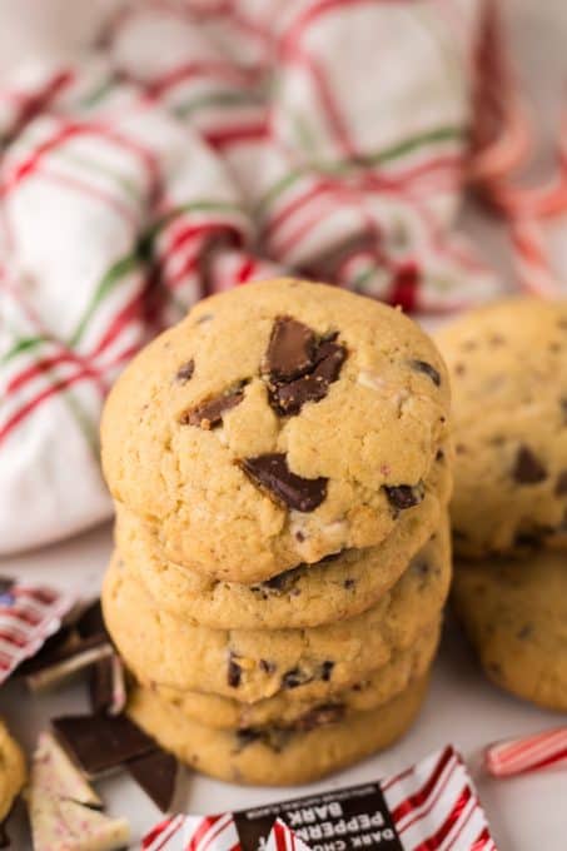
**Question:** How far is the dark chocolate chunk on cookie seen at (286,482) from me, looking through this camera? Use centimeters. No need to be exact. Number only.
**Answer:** 35

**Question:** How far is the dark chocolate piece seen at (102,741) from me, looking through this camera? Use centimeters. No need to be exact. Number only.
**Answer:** 40

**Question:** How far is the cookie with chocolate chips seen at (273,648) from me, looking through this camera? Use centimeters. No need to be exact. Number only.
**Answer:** 37

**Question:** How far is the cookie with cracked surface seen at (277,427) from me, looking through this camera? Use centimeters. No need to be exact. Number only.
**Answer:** 35

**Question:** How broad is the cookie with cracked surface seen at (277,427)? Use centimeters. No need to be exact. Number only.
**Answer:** 7

